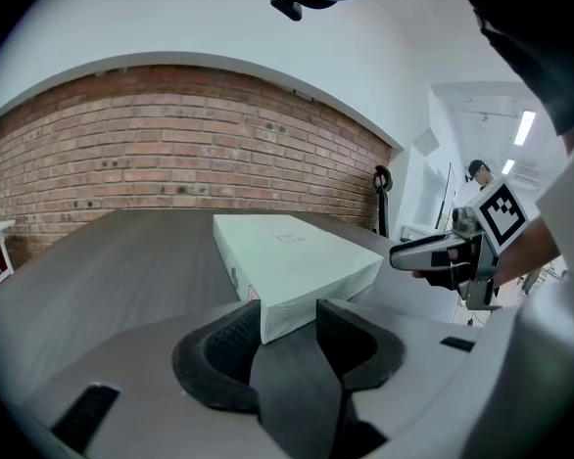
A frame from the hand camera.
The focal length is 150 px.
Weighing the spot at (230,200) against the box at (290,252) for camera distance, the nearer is the box at (290,252).
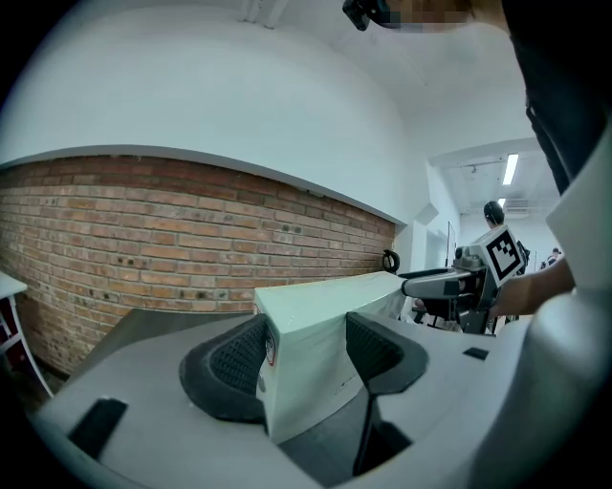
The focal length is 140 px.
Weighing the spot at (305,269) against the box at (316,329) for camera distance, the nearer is the box at (316,329).
